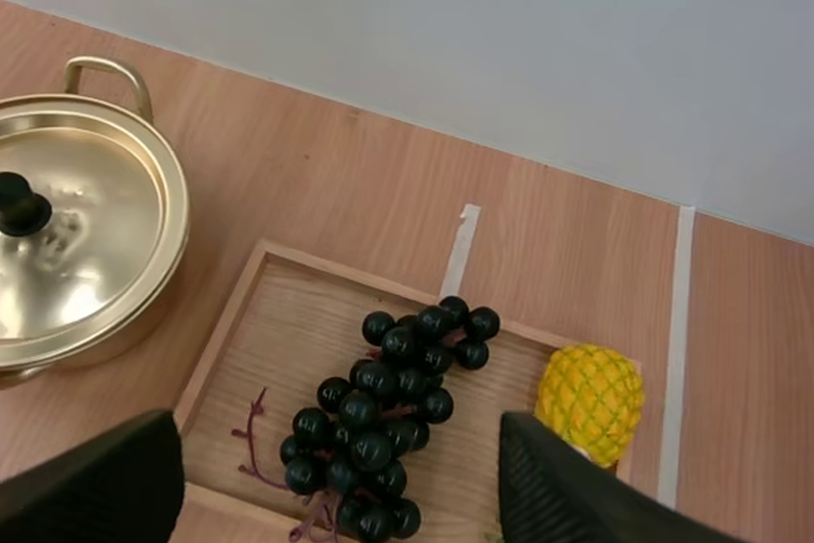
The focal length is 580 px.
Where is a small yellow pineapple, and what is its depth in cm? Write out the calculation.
Pixel: (589, 401)
Edges: (543, 376), (637, 423)
Size in the image = √((637 - 543)² + (423 - 376)²) = 105 px
Actual size ≈ 5.6 cm
Depth = focal length × actual size / size in the image = 580 × 5.6 / 105 = 30.9 cm
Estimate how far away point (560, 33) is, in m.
0.350
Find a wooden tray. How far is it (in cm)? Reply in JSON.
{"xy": [287, 332], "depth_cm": 36.6}
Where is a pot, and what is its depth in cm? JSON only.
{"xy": [61, 206], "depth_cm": 31.3}
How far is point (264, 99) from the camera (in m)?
0.454
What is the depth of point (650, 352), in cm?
39.5
